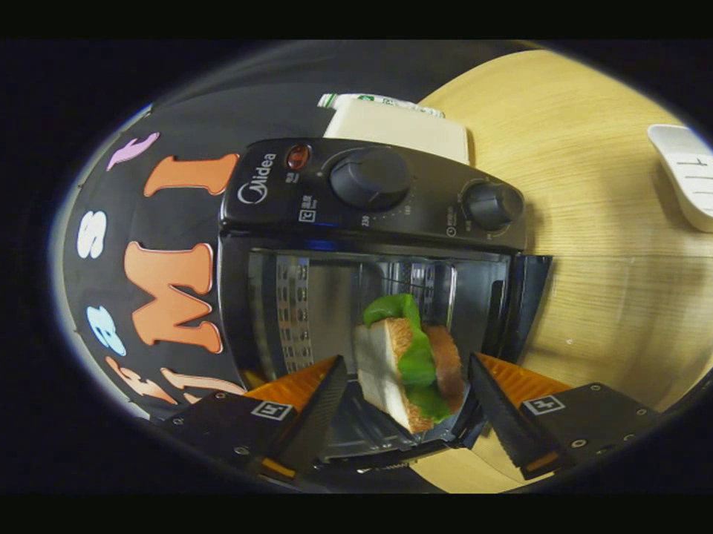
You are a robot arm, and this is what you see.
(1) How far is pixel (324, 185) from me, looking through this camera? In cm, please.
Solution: 12.0 cm
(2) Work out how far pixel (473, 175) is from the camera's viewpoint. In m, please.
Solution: 0.146 m
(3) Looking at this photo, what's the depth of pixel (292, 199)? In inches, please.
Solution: 4.6 in
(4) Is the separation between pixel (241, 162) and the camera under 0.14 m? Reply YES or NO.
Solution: YES
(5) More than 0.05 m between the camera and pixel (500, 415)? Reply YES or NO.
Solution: YES
